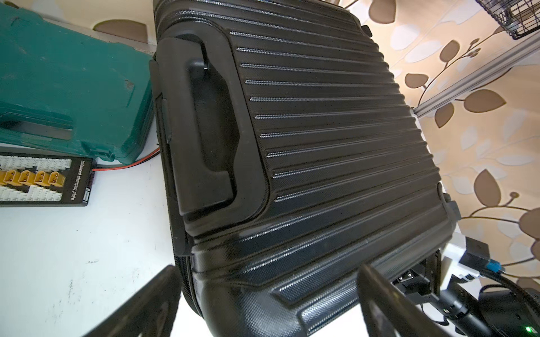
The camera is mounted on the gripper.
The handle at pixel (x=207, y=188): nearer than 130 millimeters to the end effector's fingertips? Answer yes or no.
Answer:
yes
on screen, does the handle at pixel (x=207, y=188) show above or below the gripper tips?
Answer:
above
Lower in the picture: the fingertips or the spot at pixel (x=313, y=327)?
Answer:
the spot at pixel (x=313, y=327)
